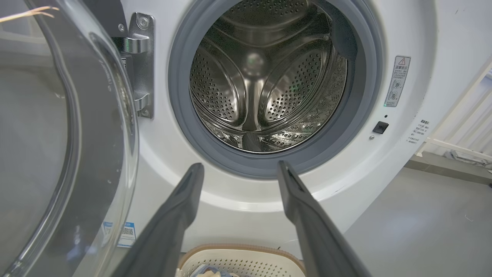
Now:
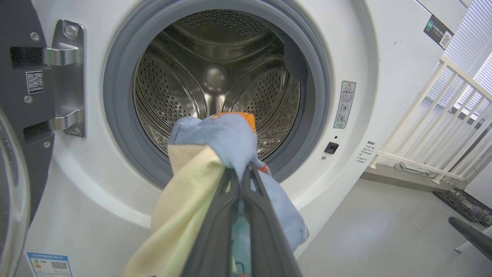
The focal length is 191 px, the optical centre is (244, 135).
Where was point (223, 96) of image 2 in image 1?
[261, 81]
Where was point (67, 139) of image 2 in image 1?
[139, 120]
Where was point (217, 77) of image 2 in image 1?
[256, 62]
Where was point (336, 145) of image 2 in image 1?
[385, 125]
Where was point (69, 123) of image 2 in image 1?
[142, 106]
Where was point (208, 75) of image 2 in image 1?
[248, 60]
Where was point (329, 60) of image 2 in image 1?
[383, 34]
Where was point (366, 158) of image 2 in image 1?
[418, 138]
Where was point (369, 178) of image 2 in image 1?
[414, 167]
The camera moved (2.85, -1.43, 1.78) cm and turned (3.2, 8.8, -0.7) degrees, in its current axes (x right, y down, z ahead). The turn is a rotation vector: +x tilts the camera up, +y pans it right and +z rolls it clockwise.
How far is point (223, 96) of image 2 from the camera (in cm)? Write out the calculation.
Same point in image 1: (261, 81)
Lens distortion: small
With the camera's turn undone = (261, 81) rotated by (-3.2, -8.8, 0.7) degrees = (232, 92)
Disparity in x = 232 - 223 = 9 px, too small to triangulate
Depth by eye: about 56.6 cm
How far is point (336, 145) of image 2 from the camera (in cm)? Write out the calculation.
Same point in image 1: (385, 125)
Lens distortion: small
With the camera's turn undone = (385, 125) rotated by (-3.2, -8.8, 0.7) degrees = (344, 138)
Disparity in x = 344 - 336 = 8 px, too small to triangulate
Depth by eye: about 34.7 cm
